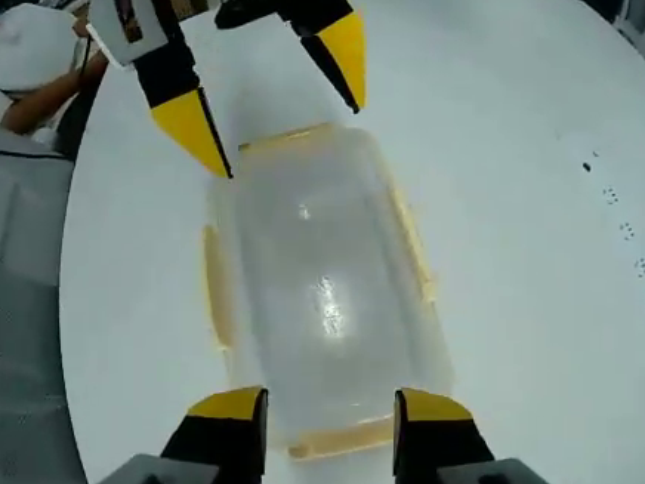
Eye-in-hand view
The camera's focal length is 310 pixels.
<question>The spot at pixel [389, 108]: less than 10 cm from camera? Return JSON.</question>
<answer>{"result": false}</answer>
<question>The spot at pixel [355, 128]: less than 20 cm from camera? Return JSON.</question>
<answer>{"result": false}</answer>
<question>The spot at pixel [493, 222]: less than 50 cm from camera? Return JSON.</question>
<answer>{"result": true}</answer>
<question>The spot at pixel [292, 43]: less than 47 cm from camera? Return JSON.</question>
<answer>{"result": true}</answer>
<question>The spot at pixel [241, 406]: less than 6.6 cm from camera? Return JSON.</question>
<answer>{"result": false}</answer>
